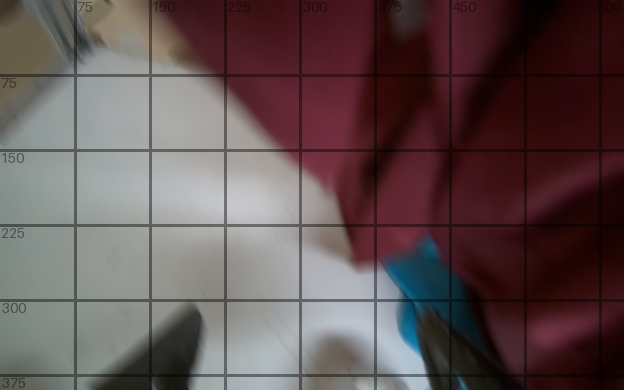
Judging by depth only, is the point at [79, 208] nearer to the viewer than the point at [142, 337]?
no
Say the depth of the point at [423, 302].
about 225 millimetres
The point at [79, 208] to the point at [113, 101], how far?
about 170 millimetres
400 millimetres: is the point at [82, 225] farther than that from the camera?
no
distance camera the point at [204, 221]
about 252 millimetres
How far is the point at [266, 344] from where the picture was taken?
about 206 millimetres
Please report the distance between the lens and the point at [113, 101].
about 310 millimetres
